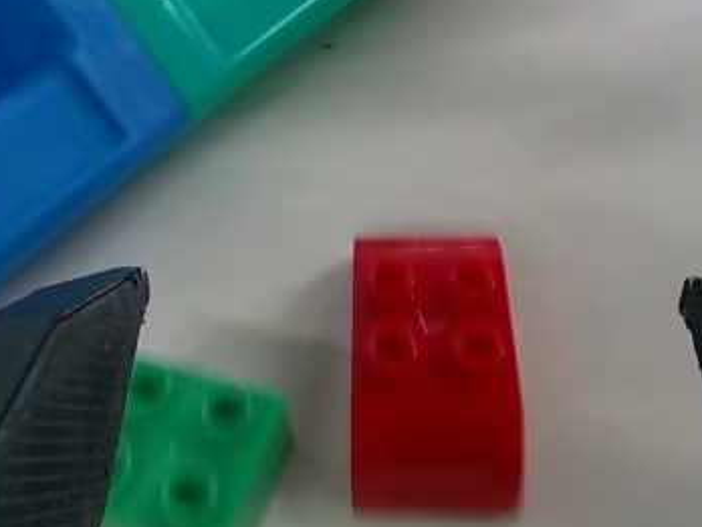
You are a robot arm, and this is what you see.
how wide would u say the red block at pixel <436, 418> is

2.9 cm.

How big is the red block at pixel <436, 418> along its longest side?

5.3 cm.

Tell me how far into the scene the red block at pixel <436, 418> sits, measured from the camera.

13.8 cm.

